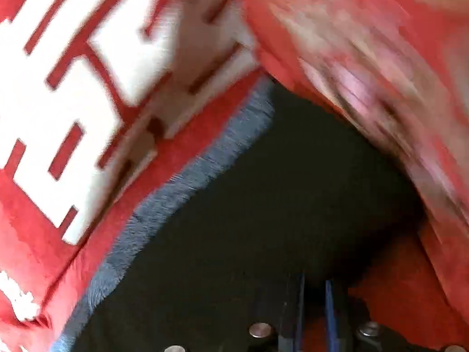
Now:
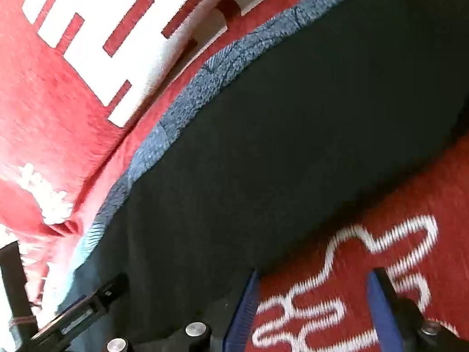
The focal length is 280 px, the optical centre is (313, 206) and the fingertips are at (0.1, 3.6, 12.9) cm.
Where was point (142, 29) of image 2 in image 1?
[78, 159]
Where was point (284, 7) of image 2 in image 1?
[200, 146]
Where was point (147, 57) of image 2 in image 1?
[86, 186]
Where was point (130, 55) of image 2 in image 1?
[71, 181]
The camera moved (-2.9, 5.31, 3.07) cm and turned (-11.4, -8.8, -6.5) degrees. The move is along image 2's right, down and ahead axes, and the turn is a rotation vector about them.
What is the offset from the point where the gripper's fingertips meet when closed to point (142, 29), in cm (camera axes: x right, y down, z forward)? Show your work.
Same point in image 1: (78, 159)
Lens distortion: too large to triangulate
Estimated depth ~ 18.2 cm
Right of the camera ~ -15.8 cm
Down from the camera ~ -16.2 cm
Offset = (right, down, depth) - fingertips = (-15.8, -16.2, 18.2) - (0.1, 3.6, 12.9) = (-15.9, -19.8, 5.3) cm
Between the fingers? no
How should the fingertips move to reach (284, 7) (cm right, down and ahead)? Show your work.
Same point in image 1: (200, 146)
Lens distortion: too large to triangulate
Estimated depth ~ 19.5 cm
Right of the camera ~ -2.5 cm
Down from the camera ~ -17.1 cm
Offset = (right, down, depth) - fingertips = (-2.5, -17.1, 19.5) - (0.1, 3.6, 12.9) = (-2.6, -20.7, 6.6) cm
Between the fingers? no
